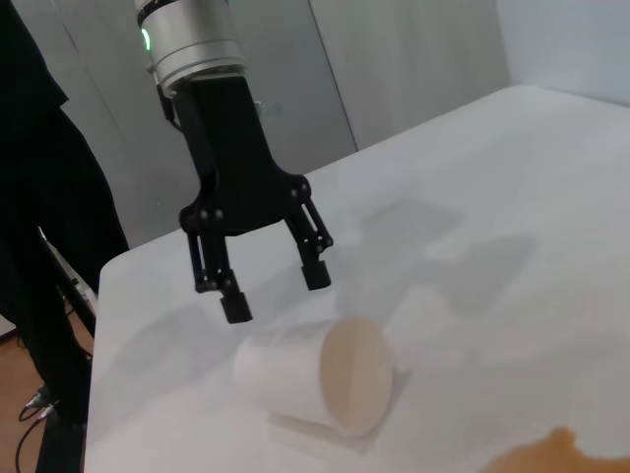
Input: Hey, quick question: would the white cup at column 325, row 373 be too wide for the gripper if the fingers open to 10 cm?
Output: no
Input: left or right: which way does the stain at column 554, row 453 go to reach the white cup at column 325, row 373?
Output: left
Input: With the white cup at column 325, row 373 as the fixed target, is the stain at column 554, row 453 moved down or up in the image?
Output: up
